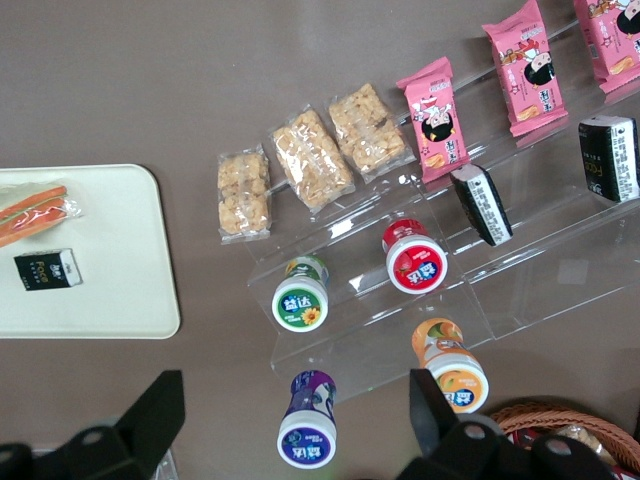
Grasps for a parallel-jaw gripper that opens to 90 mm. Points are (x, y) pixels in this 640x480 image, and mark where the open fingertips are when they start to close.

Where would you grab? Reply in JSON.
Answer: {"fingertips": [[24, 247], [71, 289]]}

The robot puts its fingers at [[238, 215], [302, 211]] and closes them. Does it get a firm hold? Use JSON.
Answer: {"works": false, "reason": "finger_hits_object"}

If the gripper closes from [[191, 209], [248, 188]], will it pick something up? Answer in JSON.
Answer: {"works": false, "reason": "finger_hits_object"}

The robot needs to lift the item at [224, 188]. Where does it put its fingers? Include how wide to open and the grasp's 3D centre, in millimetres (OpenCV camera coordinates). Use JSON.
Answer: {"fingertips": [[214, 198], [279, 190]], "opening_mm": 87, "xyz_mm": [-100, -60, 497]}

